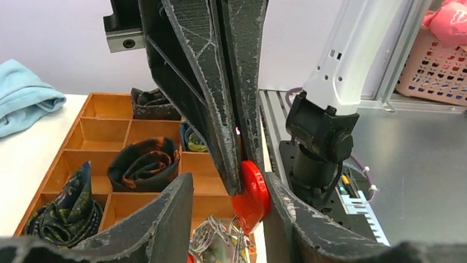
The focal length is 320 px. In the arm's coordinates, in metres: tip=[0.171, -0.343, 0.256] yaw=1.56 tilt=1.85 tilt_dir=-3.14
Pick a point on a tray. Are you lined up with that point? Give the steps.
Tray: pixel (104, 128)
Spot straight below the gripper: (226, 178)
Gap right in the image ≈ -0.195 m
Gap up in the image ≈ 0.336 m
Image right, in the arm's axes = (cos(yaw), sin(yaw)) = (cos(1.56), sin(1.56)) = (0.011, 1.000)
Image up, in the arm's axes = (-sin(yaw), cos(yaw)) = (-1.000, 0.011)
Move = gap right * image right + gap up * image up = -0.195 * (0.011, 1.000) + 0.336 * (-1.000, 0.011) = (-0.338, -0.191) m
Target = tip + move = (0.171, -0.343) + (-0.338, -0.191) = (-0.167, -0.534) m
Distance to move = sqrt((-0.338)^2 + (-0.191)^2) = 0.388 m
Lined up (within 0.02 m)? 0.388 >= 0.02, so no
